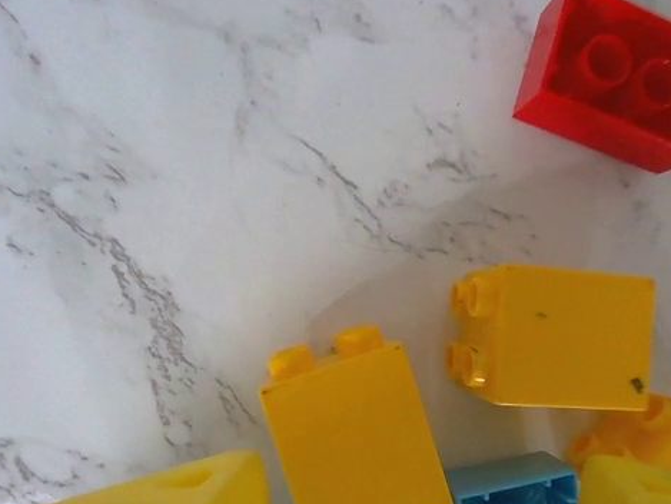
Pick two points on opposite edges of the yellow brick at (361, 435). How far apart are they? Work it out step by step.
Real span ≈ 3.2 cm
Edges: (281, 462), (425, 414)
Span in the image = √((425 − 281)² + (462 − 414)²) = 152 px
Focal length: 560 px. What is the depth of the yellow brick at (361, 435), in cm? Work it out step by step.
Depth = focal length × real span / span in the image = 560 × 3.2 / 152 = 11.8 cm
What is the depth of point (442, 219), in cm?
15.4
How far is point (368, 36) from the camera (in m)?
0.150
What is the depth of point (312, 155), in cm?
14.7
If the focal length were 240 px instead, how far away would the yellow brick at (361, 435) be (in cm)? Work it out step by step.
Depth = focal length × real span / span in the image = 240 × 3.2 / 152 = 5.1 cm
